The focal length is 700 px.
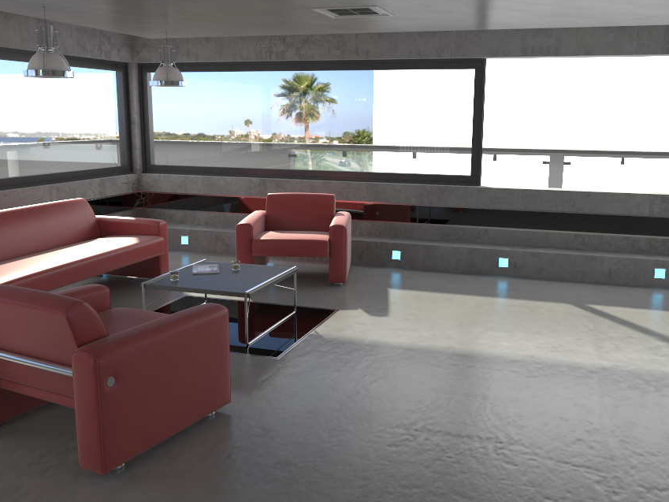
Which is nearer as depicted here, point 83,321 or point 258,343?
point 83,321

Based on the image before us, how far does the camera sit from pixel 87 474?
3562mm

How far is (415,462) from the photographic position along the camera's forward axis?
3.67 meters

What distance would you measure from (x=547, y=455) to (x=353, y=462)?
105 centimetres

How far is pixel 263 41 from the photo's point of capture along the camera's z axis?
8.83m

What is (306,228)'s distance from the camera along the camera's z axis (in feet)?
26.5

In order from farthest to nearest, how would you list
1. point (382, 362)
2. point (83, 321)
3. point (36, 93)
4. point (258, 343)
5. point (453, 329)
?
1. point (36, 93)
2. point (453, 329)
3. point (258, 343)
4. point (382, 362)
5. point (83, 321)

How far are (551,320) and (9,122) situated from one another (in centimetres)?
605

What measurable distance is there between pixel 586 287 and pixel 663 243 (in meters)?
1.12

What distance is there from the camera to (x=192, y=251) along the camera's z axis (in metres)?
9.27

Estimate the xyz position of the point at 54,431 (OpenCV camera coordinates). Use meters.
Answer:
(-1.60, 1.03, 4.05)

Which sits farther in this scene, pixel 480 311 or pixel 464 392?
pixel 480 311

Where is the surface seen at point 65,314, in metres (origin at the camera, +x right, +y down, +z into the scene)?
(-1.30, 0.30, 3.41)

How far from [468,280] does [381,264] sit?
3.87 ft

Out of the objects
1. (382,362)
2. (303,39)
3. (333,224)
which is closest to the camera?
(382,362)

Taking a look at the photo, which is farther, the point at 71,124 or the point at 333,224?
the point at 71,124

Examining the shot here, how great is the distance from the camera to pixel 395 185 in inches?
339

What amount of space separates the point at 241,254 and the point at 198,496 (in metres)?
4.25

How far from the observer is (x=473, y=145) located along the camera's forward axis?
8334 millimetres

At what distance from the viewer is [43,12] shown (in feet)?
20.0

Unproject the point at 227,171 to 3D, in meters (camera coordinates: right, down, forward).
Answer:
(-1.44, -1.07, 9.47)

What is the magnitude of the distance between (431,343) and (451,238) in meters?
3.12

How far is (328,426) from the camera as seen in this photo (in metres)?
4.10
